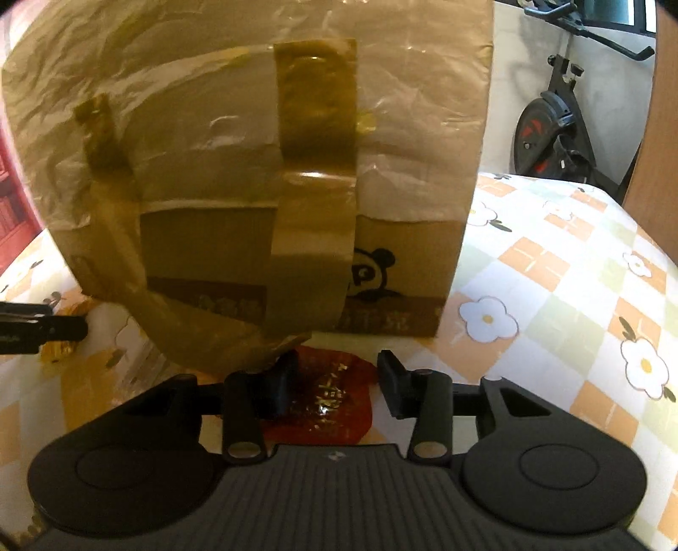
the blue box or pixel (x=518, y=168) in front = blue box not found
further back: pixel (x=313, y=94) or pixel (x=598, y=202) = pixel (x=598, y=202)
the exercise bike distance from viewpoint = 85 centimetres
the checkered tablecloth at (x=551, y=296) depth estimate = 20 centimetres
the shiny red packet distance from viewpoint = 13 centimetres
